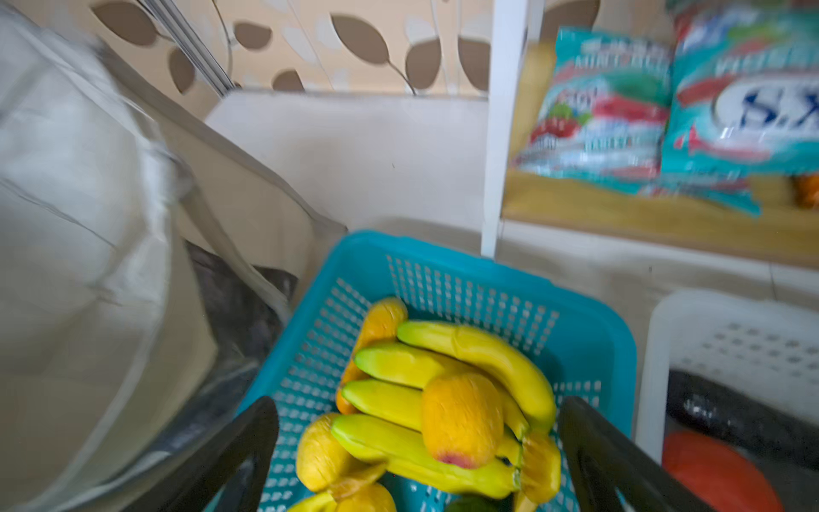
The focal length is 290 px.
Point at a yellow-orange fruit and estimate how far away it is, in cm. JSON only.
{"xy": [460, 417], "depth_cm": 20.4}
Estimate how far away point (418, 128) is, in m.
0.51
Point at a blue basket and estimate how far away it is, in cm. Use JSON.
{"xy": [442, 266], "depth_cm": 26.2}
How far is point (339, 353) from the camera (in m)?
0.30
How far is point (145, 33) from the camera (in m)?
0.59
